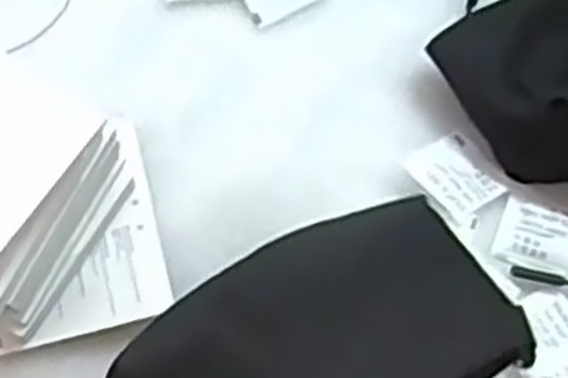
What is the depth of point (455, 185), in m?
0.42
